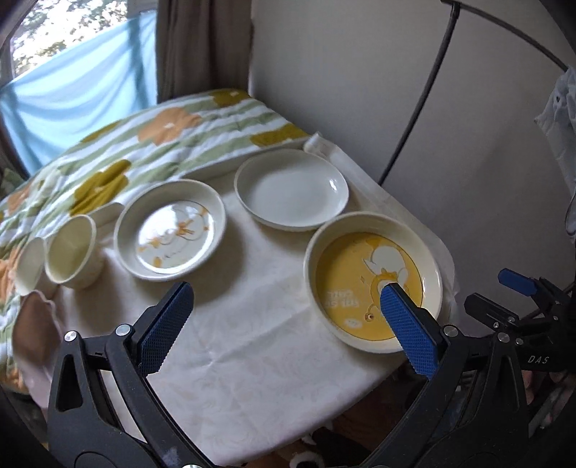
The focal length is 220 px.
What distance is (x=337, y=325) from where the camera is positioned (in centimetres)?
23.4

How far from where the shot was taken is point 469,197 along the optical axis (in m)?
0.530

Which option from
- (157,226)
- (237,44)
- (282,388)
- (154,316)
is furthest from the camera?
(237,44)

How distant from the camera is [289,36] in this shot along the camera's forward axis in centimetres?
76.9

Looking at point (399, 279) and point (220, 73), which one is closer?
point (399, 279)

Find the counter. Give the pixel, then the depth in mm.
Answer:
[252,342], 219 mm

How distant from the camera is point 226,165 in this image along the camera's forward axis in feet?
1.179

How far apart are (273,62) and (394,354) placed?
4.108 feet

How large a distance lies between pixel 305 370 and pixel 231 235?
0.203m

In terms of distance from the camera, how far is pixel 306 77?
835 millimetres

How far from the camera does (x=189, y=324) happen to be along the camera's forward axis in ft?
0.721

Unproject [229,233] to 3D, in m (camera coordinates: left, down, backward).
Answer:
(0.085, 0.018, -0.307)

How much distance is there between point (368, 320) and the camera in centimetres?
24.2

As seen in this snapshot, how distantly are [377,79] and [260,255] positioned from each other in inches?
26.89

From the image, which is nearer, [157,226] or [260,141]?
[157,226]

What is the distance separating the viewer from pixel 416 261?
0.291 metres

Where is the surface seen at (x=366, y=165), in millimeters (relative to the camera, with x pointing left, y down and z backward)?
(-300, -216, -811)

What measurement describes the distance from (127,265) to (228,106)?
0.951 metres
